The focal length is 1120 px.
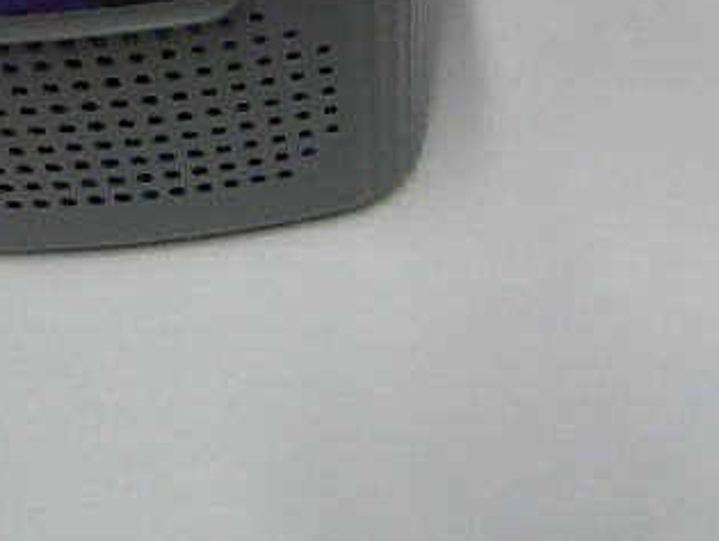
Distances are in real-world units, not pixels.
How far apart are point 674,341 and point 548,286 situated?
49 millimetres

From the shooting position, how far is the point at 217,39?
1.174 ft

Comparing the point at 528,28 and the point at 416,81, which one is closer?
the point at 416,81

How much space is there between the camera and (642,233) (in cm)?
43.1

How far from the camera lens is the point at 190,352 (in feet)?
1.375

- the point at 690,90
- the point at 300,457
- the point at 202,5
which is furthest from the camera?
the point at 690,90

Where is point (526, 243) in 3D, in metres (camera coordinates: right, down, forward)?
(0.065, -0.011, 0.434)

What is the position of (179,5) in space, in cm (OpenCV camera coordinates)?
(-5.6, -8.2, 34.4)

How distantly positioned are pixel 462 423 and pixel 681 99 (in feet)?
0.587

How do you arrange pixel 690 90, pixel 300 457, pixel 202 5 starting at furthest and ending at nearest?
pixel 690 90
pixel 300 457
pixel 202 5

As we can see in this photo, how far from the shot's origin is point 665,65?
1.584 feet

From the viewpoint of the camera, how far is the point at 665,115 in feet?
1.529

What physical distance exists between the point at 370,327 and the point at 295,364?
0.031m

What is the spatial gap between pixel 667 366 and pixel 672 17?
183 millimetres

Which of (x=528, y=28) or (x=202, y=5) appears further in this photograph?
(x=528, y=28)

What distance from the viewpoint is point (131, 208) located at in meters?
0.424

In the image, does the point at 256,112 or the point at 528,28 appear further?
the point at 528,28

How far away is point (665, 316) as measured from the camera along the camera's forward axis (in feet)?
1.345

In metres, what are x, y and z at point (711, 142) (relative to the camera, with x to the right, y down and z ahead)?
(0.144, -0.052, 0.456)

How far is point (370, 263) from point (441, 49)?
123mm

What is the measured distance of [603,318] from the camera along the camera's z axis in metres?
0.412

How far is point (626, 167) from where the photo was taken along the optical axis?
452 mm

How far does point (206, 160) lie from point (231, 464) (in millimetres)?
107
